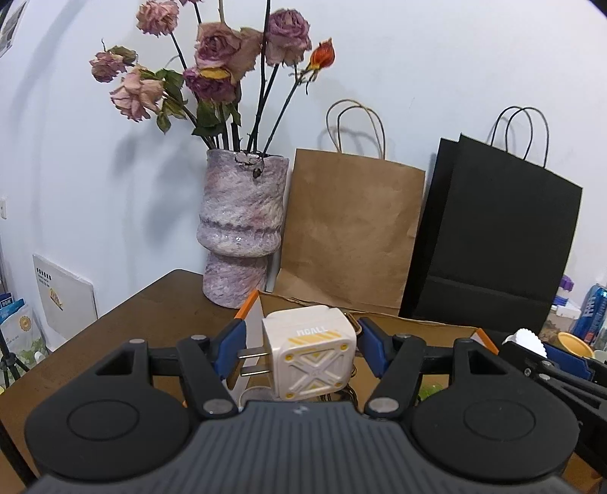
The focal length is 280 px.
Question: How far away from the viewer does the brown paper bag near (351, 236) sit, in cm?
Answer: In camera coordinates, the brown paper bag near (351, 236) has a depth of 41.6 centimetres.

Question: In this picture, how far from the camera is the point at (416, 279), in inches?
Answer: From the lens, the point at (416, 279) is about 15.8 inches away.

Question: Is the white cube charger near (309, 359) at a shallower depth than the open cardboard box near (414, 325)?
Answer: Yes.

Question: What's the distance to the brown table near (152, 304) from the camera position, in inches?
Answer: In camera coordinates, the brown table near (152, 304) has a depth of 15.7 inches.

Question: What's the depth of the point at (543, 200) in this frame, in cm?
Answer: Seen from the camera, the point at (543, 200) lies at a depth of 30.0 centimetres.

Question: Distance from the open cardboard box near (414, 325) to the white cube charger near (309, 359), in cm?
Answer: The Euclidean distance from the white cube charger near (309, 359) to the open cardboard box near (414, 325) measures 28.1 centimetres.

